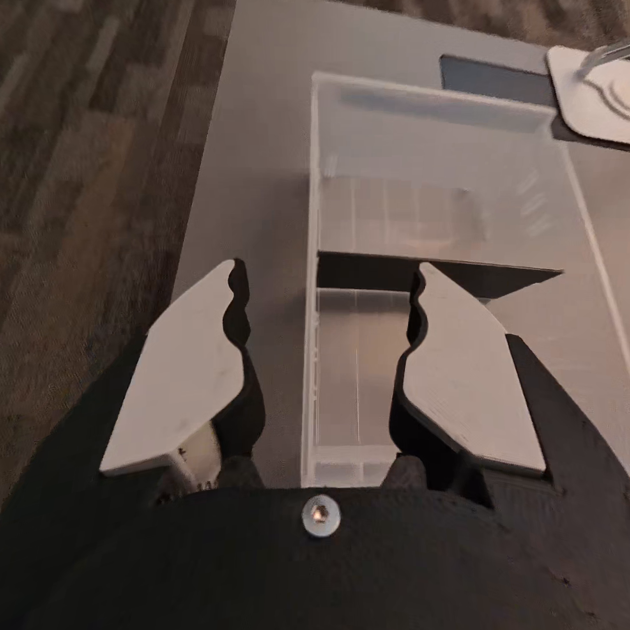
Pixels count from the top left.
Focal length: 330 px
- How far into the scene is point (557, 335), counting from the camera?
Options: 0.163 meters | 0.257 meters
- 0.257 meters
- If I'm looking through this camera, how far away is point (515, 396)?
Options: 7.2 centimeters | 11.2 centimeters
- 7.2 centimeters
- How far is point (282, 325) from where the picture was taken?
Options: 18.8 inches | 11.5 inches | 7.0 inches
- 11.5 inches
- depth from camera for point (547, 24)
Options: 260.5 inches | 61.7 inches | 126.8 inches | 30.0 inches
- 61.7 inches
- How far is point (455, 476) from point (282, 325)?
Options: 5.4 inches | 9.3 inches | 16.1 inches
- 9.3 inches
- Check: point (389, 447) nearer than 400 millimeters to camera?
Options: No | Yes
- Yes
